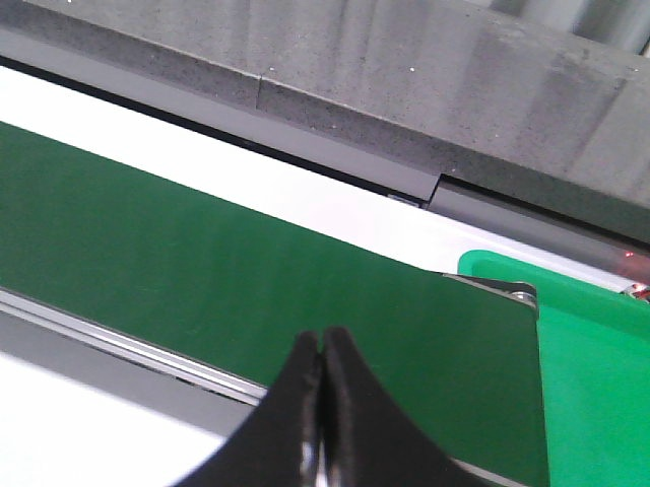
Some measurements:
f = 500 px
Q1. Please determine how far apart the green belt at pixel (204, 264) and the surface at (532, 471) are. In m, please. Round it.
A1. 0.24 meters

Q2. How far would I have to move to get from the surface at (260, 18) to the surface at (39, 231) in a straight line in m? Round it.
A2. 0.43 meters

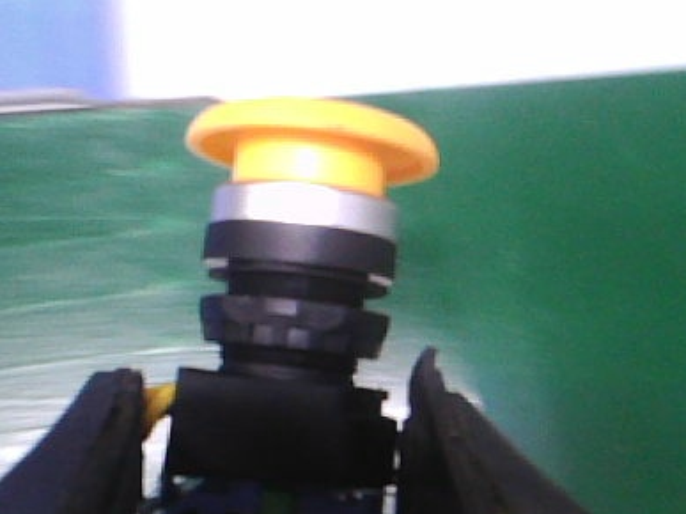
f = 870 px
Q3. Please determine how far apart the surface at (665, 18) and the button at pixel (286, 389) are. In m, please. Round it.
A3. 0.24 meters

Q4. How far would I have to move to get from the surface at (451, 25) to the surface at (389, 70) in a straight line in m? Round it.
A4. 0.03 meters

